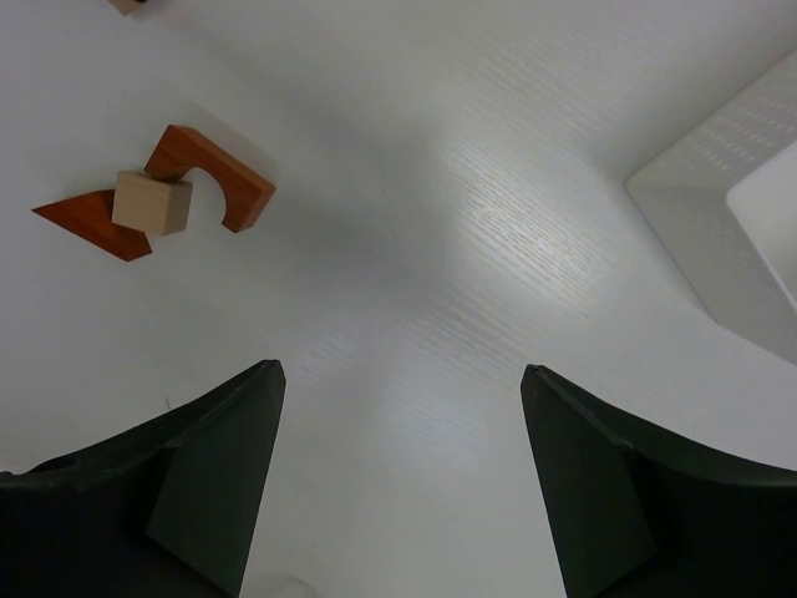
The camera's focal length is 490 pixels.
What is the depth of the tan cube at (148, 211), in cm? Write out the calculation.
Actual size ≈ 2.8 cm
Edges: (145, 231), (155, 181)
Size in pixels = √((155 - 145)² + (231 - 181)²) = 51 px
Distance = focal length × actual size / size in pixels = 490 × 2.8 / 51 = 26.9 cm
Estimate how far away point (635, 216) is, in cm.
29.6
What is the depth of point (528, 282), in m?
0.308
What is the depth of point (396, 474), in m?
0.348
